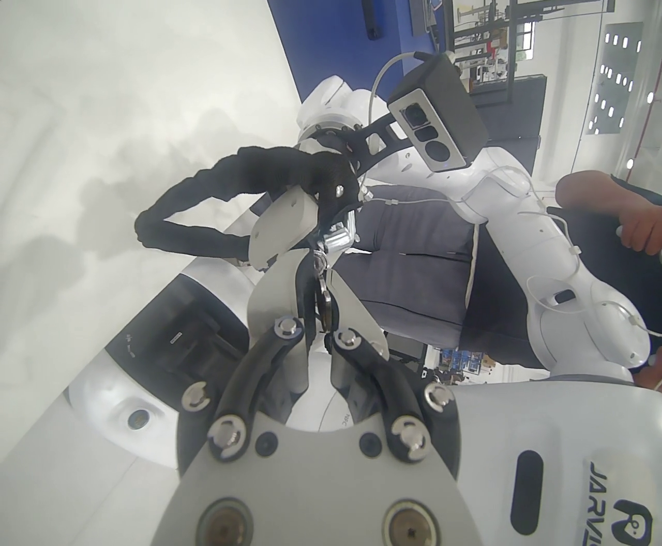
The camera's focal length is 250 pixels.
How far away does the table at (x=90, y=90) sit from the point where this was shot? Around 25.0 cm.
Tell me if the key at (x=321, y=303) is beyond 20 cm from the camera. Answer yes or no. No.
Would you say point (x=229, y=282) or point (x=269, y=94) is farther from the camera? Point (x=229, y=282).
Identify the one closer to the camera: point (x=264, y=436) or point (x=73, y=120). Point (x=264, y=436).
